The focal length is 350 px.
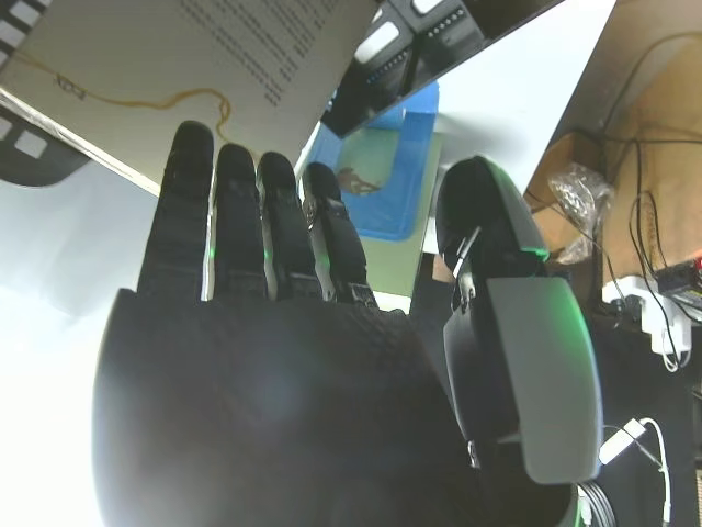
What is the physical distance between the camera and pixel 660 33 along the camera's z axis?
2.074ft

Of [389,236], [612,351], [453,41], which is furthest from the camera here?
[612,351]

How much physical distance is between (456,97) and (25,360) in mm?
492

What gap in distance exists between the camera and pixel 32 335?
0.291 m

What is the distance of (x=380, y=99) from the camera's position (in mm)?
305

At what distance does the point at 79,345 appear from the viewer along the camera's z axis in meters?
0.335

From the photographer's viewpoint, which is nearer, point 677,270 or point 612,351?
point 677,270

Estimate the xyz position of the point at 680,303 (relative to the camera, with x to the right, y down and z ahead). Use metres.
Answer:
(0.613, 0.038, 0.617)

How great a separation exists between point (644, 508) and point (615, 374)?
27.6 cm

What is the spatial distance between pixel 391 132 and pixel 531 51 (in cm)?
16.7

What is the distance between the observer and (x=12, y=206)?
26.1 centimetres

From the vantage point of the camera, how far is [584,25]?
0.911 ft

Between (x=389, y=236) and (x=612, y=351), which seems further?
(x=612, y=351)

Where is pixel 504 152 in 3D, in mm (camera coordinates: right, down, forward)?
(190, -165, 432)

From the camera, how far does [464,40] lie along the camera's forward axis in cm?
24.1

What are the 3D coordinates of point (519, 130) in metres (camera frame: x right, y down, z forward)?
(0.193, -0.177, 0.395)

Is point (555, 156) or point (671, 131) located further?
point (555, 156)

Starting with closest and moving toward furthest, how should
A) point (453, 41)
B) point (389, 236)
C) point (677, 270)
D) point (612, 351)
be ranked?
point (453, 41) < point (389, 236) < point (677, 270) < point (612, 351)

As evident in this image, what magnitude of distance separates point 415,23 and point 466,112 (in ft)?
0.443

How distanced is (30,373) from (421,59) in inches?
17.08

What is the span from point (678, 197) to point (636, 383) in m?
0.414

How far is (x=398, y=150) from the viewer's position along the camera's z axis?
15.73 inches

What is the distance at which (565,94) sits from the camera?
339mm
